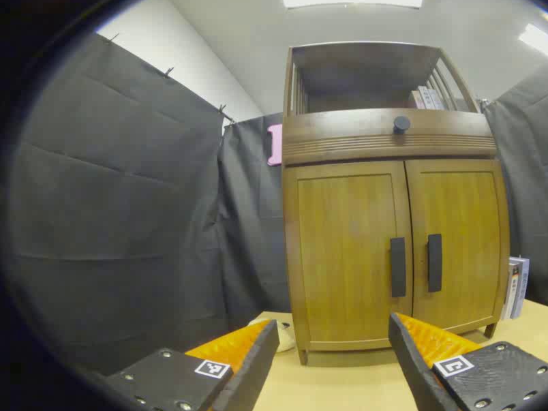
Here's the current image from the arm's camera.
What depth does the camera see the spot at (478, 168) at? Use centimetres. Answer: 23 centimetres
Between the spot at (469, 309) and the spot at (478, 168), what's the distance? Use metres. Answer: 0.27 metres
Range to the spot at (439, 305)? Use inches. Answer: 9 inches
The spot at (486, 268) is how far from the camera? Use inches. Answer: 8 inches
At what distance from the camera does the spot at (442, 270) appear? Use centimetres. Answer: 23 centimetres
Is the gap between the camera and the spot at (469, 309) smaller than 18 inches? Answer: yes
